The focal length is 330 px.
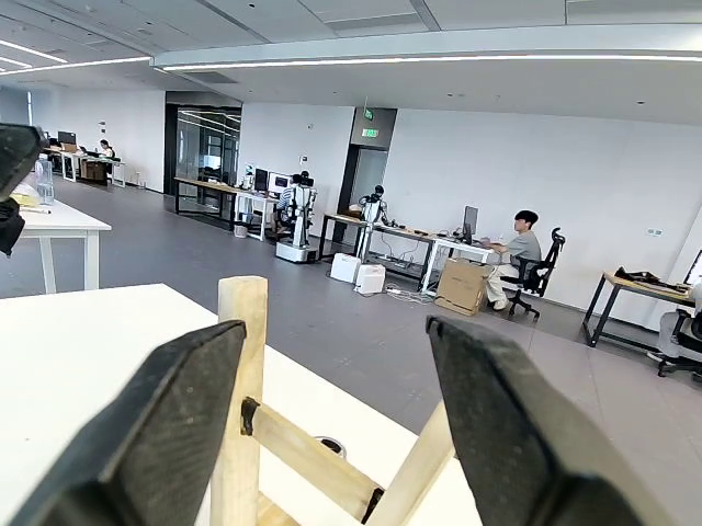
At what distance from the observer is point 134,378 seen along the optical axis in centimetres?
6.6

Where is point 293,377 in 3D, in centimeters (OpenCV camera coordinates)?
(-8.5, 14.1, 51.9)

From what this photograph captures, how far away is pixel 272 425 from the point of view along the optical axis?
182 mm

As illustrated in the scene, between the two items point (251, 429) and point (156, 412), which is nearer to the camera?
point (156, 412)

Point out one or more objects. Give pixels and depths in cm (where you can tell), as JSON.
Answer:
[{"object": "crossbar", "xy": [309, 458], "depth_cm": 17.4}, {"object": "leg", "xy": [242, 385]}]

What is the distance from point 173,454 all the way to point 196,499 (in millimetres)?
17

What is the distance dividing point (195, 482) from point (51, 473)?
0.029 metres

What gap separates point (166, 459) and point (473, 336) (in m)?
0.066

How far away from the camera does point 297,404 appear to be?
0.464 m

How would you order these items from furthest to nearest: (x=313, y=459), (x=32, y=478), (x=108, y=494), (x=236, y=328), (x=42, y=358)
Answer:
1. (x=42, y=358)
2. (x=32, y=478)
3. (x=313, y=459)
4. (x=236, y=328)
5. (x=108, y=494)

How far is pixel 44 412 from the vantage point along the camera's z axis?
0.361m

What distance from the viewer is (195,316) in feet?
2.071

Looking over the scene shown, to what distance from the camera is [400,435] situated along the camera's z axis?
0.438m

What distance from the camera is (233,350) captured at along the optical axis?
9.1cm

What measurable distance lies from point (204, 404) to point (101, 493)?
0.090ft

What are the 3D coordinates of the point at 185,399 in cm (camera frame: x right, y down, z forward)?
(-3.2, 2.2, 6.6)

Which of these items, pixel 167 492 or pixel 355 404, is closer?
pixel 167 492

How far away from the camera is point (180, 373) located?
0.066 m
